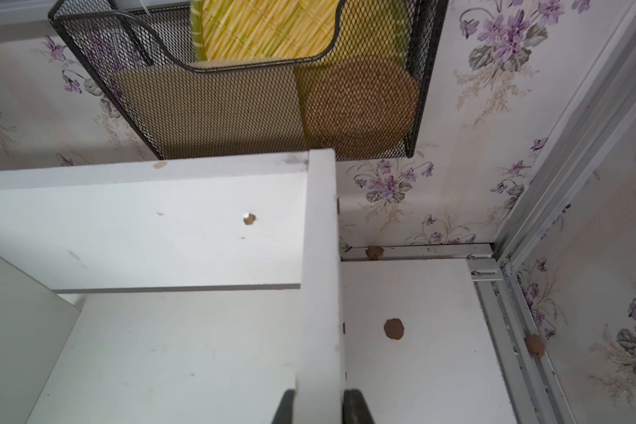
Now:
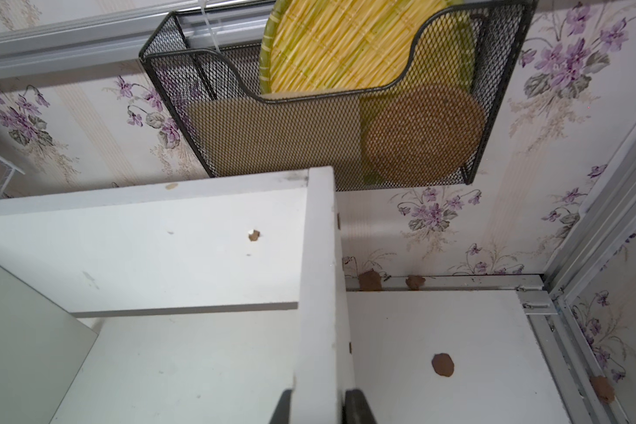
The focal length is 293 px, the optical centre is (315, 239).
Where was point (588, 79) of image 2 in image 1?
[528, 52]
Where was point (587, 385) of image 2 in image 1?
[521, 343]
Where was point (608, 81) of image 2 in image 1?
[547, 55]
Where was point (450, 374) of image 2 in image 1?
[400, 337]
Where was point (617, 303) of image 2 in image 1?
[552, 269]
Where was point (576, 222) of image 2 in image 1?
[521, 193]
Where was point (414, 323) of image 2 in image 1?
[369, 292]
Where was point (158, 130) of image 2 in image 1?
[99, 97]
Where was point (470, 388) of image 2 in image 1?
[417, 349]
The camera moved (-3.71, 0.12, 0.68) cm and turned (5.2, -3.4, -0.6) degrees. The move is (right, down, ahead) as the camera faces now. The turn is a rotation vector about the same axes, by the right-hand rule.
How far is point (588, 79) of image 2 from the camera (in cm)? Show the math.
In image 1: (528, 52)
Lens distortion: small, but non-square pixels can throw off triangulation
Depth by eye ≈ 29.8 cm
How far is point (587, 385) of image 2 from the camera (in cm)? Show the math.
In image 1: (521, 343)
Lens distortion: small, but non-square pixels can throw off triangulation
Depth by eye ≈ 39.0 cm
